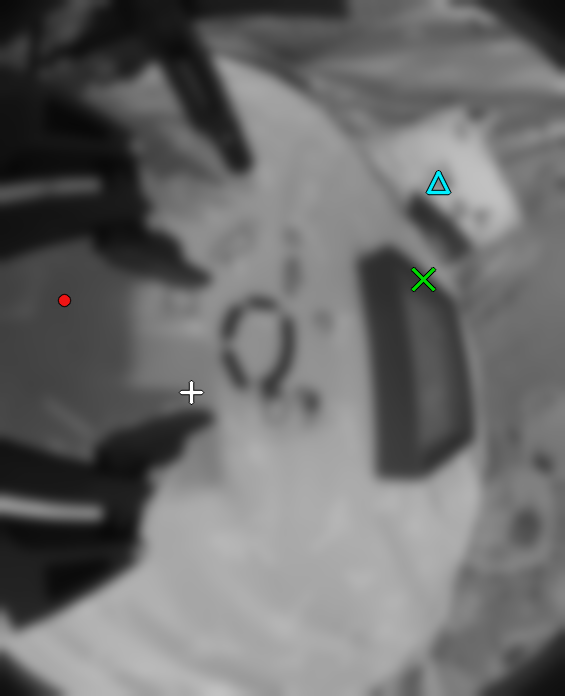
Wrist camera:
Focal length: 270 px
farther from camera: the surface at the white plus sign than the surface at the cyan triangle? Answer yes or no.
no

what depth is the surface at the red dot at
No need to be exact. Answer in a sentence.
Relative to the camera, the surface at the red dot sits at a depth of 11 cm.

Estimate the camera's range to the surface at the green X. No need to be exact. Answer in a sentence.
From the lens, the surface at the green X is about 32 cm away.

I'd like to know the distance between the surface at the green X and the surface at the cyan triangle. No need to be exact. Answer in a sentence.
In the real scene, the surface at the green X and the surface at the cyan triangle are separated by 28 cm, point to point.

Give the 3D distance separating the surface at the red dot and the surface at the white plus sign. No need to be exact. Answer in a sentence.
The Euclidean distance from the surface at the red dot to the surface at the white plus sign measures 9 cm.

